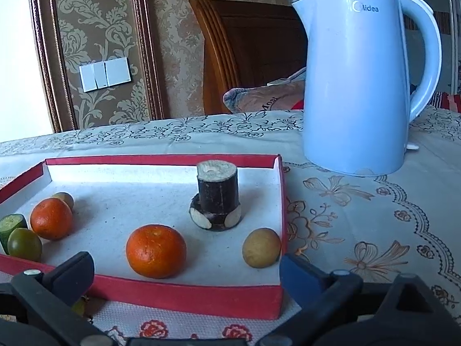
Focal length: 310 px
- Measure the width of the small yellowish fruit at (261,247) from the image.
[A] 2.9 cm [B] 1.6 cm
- A
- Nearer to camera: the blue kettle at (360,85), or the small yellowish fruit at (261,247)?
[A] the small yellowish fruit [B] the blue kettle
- A
